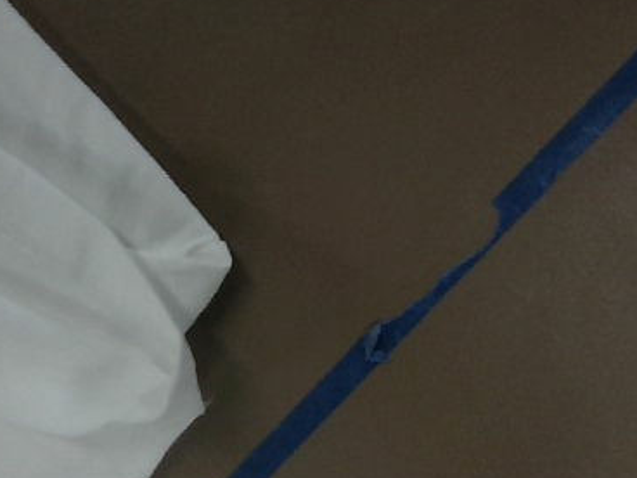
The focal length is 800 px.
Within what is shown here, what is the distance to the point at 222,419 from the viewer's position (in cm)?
25.5

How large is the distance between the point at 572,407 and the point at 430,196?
0.082 metres

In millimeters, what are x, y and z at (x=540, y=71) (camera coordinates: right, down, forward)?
(65, -49, 232)

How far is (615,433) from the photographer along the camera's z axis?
0.254 meters

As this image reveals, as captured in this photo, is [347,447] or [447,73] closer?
[447,73]

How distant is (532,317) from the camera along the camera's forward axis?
247 mm

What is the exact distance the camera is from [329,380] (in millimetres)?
251

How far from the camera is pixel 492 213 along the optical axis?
24.1 cm

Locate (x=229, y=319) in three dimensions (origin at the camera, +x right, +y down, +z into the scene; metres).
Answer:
(-0.028, 0.025, 0.249)

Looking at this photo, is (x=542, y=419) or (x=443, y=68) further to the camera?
(x=542, y=419)

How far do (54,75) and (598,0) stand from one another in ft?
0.523

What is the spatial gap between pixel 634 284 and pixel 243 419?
0.422ft

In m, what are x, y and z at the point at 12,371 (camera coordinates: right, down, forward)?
(-0.092, 0.040, 0.244)

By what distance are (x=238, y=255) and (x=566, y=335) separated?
105mm

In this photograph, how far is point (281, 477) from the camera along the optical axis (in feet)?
0.847

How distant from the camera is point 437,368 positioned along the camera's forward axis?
250 millimetres

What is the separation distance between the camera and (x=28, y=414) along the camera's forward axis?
24.6 centimetres

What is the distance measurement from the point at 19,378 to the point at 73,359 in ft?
0.057

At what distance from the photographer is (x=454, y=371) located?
251 millimetres
